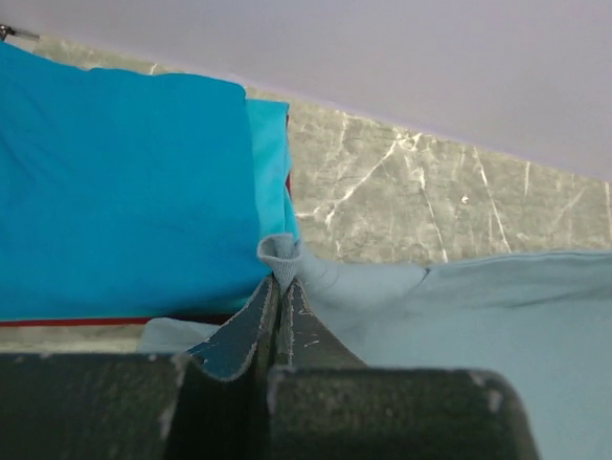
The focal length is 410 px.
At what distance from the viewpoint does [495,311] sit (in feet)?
1.469

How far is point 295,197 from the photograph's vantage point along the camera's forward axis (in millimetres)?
433

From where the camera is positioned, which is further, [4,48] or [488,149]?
[488,149]

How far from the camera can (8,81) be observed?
290mm

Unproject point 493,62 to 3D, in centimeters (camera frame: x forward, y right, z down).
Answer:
(44.8, 20.4, -18.2)

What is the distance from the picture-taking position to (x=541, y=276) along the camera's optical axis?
0.477 metres

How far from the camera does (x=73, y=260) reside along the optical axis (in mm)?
257

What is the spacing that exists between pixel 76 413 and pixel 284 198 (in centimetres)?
33.6

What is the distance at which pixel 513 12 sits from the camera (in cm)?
39.7

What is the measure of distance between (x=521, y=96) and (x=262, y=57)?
309 mm

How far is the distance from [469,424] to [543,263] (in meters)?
0.519

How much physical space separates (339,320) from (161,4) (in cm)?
35.0

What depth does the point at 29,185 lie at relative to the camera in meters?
0.270

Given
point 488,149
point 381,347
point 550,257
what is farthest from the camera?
point 488,149

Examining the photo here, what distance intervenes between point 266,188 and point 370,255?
14.5 centimetres

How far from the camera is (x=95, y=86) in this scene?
1.049ft

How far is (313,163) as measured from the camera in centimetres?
46.1

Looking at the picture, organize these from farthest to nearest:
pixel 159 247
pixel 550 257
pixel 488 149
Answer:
pixel 488 149
pixel 550 257
pixel 159 247

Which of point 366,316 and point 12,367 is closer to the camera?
point 12,367

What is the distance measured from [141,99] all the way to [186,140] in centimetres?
5.1

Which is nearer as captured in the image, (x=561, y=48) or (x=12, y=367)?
(x=12, y=367)

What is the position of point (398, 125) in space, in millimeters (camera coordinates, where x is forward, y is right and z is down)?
(531, 118, -134)

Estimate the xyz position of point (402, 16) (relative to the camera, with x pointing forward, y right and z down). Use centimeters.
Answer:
(40.5, 9.4, -21.0)
